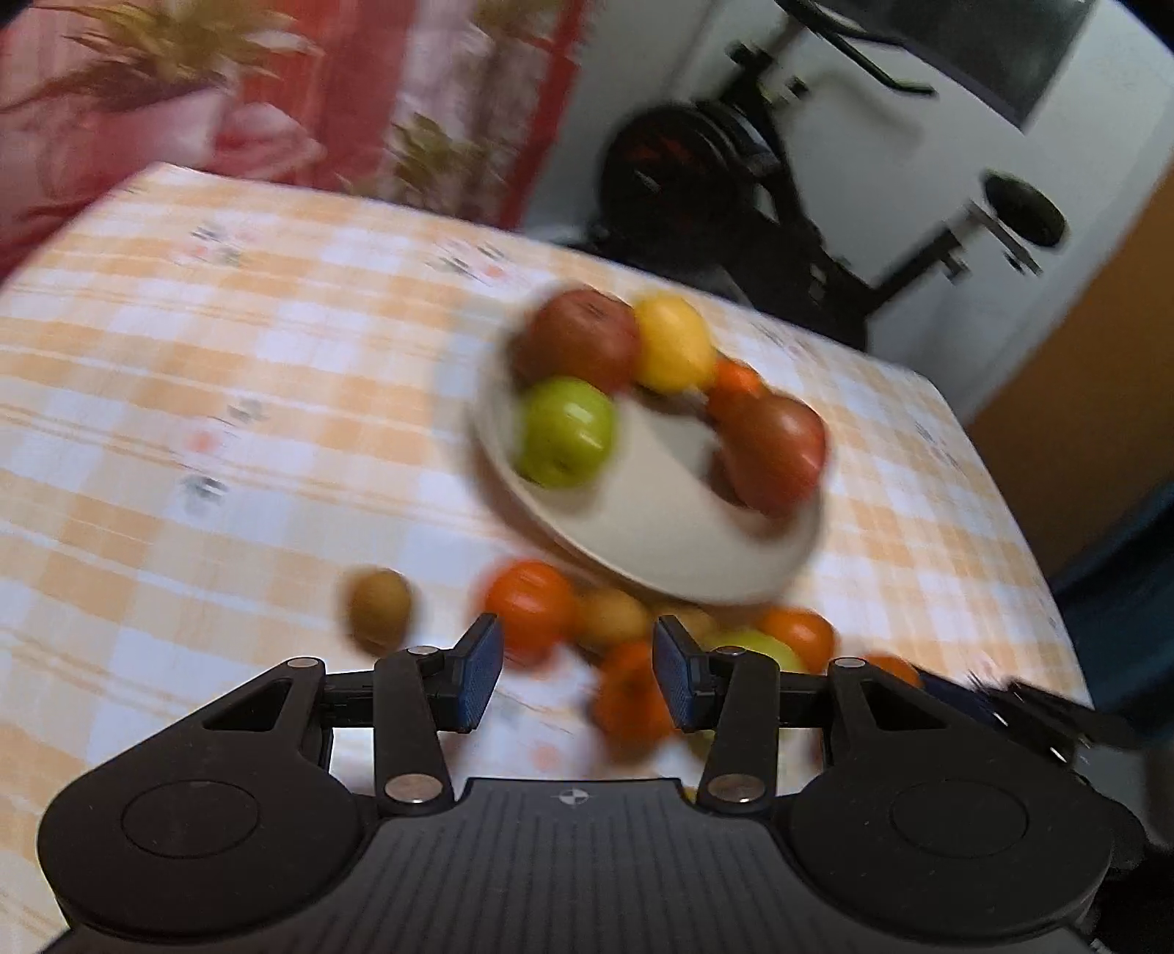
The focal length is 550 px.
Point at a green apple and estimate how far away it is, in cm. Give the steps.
Pixel: (569, 419)
Edge pixels: (561, 488), (572, 378)
Size in pixels = √((572 − 561)² + (488 − 378)²) = 111 px
True size ≈ 4.8 cm
Distance = focal length × true size ÷ size in pixels = 550 × 4.8 ÷ 111 = 23.8 cm
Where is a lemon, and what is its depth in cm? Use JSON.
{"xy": [679, 356], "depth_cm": 28.9}
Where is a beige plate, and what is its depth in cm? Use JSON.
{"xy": [654, 521], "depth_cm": 26.1}
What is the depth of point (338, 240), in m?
0.327
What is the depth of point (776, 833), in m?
0.052
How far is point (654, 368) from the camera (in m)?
0.292
